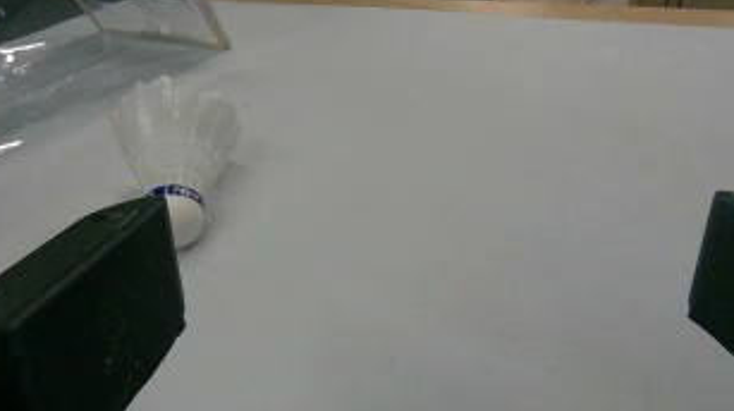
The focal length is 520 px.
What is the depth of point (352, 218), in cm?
24.2
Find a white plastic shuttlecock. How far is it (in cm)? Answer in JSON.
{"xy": [175, 127], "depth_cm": 25.4}
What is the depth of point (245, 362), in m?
0.184
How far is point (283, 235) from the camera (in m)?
0.239
